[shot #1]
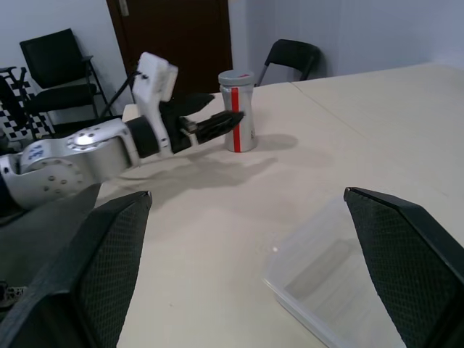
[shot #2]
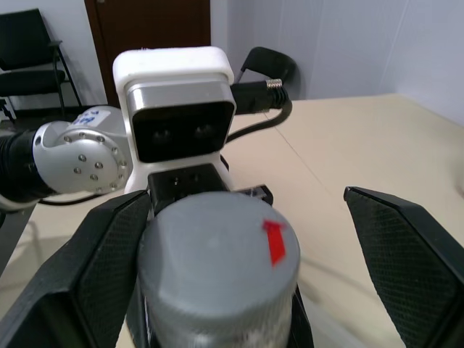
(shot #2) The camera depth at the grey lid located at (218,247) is 7.7 centimetres.
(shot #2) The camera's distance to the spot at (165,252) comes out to 7.7 centimetres.
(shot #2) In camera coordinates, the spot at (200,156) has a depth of 14.3 centimetres.
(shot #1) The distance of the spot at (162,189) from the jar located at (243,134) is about 14.8 centimetres.
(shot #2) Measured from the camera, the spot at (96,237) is 6.4 centimetres away.
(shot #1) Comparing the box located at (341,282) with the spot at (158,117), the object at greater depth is the spot at (158,117).
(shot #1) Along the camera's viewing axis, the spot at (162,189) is 39.6 centimetres out.
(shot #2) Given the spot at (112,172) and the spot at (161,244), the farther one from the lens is the spot at (112,172).
